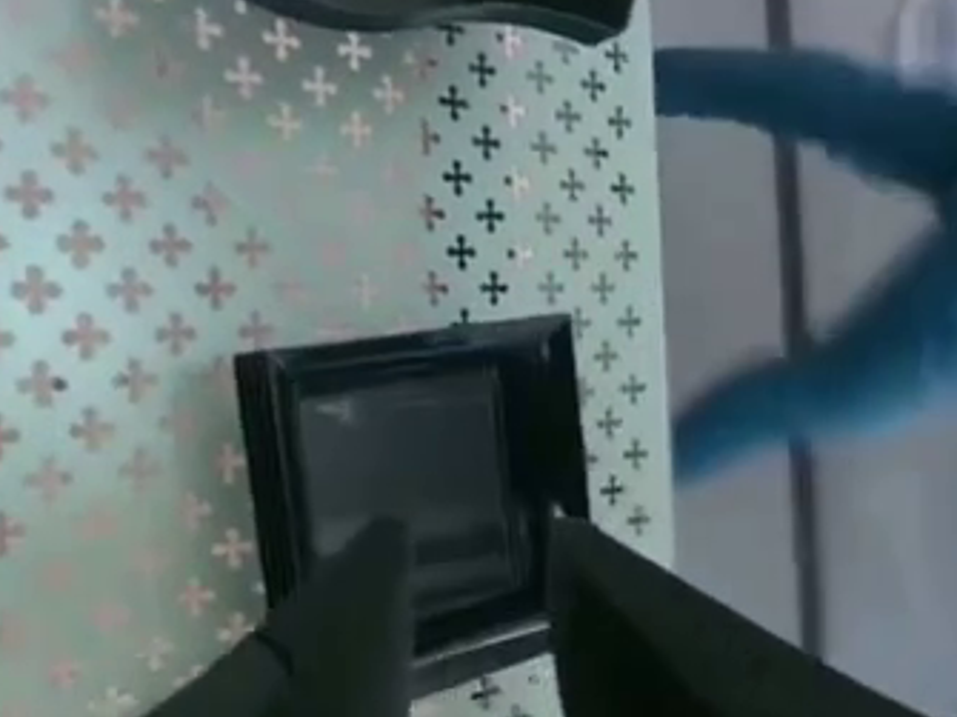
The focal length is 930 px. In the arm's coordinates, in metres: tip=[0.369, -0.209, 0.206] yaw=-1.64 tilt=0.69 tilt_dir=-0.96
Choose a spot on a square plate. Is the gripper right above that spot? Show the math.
Square plate: pixel (407, 484)
Going straight down, the gripper lands at: (290, 528)
Offset right in the image: about 0.021 m
Offset up in the image: about 0.007 m
Image right, in the arm's axes = (cos(yaw), sin(yaw)) = (cos(-1.64), sin(-1.64)) = (-0.069, -0.998)
Image up, in the arm's axes = (-sin(yaw), cos(yaw)) = (0.998, -0.069)
Move = offset right * image right + offset up * image up = 0.021 * (-0.069, -0.998) + 0.007 * (0.998, -0.069) = (0.006, -0.021) m
New position = tip + move = (0.369, -0.209) + (0.006, -0.021) = (0.375, -0.230) m
Distance to move = sqrt(0.006^2 + (-0.021)^2) = 0.022 m
Lined up (within 0.02 m)? 0.022 >= 0.02, so no
